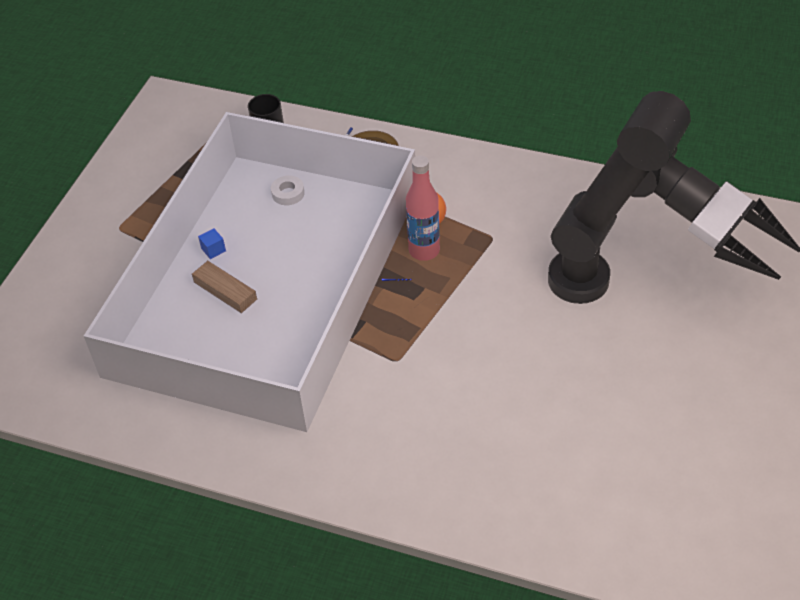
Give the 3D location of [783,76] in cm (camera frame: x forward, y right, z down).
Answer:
(399.6, 125.7, -73.3)

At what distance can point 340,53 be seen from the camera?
4.179 m

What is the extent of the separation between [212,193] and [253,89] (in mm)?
1694

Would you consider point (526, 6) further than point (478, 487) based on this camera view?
Yes

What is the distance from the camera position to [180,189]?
2.313 m

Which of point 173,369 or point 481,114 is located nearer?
point 173,369

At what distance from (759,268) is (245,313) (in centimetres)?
91.8

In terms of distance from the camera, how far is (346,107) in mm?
3996

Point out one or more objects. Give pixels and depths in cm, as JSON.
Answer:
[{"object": "cube", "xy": [212, 243], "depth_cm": 232.8}, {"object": "bottle", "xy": [422, 213], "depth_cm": 222.9}]

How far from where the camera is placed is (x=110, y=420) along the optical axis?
212.2 centimetres

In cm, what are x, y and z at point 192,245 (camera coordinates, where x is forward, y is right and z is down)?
(237.7, -40.5, -10.6)

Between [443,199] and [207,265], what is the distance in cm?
46.9

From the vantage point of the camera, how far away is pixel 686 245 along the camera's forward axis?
2.323 meters

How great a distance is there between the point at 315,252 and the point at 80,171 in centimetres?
175.8

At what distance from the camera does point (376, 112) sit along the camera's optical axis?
3974 millimetres

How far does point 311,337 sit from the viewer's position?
221.5cm

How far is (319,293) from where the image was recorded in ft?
7.487

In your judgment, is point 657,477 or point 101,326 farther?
point 101,326
